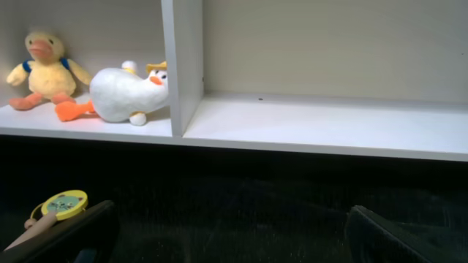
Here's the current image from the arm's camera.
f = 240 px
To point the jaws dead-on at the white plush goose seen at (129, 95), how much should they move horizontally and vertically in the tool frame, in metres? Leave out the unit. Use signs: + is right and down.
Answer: [-0.140, 0.029]
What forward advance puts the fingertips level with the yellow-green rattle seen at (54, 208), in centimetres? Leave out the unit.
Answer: 13.6
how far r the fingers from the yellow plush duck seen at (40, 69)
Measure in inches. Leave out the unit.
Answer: 16.9
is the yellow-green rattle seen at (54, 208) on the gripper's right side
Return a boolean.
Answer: false
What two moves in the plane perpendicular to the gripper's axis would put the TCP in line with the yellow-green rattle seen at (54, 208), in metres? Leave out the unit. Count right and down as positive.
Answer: [-0.222, 0.146]
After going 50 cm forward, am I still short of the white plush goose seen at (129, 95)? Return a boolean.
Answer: false
